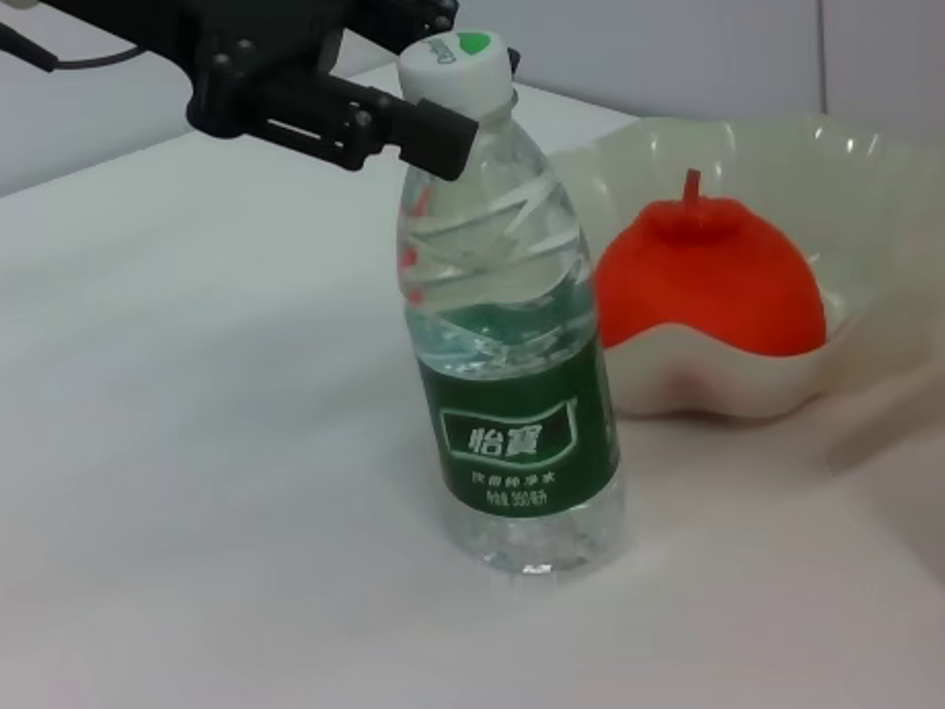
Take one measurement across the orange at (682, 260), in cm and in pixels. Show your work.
Actual size ≈ 7.6 cm
Edge pixels: (603, 256), (810, 267)
Size in pixels = √((810 - 603)² + (267 - 256)²) = 207 px
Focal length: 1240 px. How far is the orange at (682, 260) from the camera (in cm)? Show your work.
Depth = focal length · actual size / size in pixels = 1240 · 7.6 / 207 = 45.5 cm
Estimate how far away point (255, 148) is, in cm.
87.2
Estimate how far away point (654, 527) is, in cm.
42.7
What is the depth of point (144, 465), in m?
0.52
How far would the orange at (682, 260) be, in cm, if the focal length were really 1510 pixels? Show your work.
Depth = focal length · actual size / size in pixels = 1510 · 7.6 / 207 = 55.4 cm
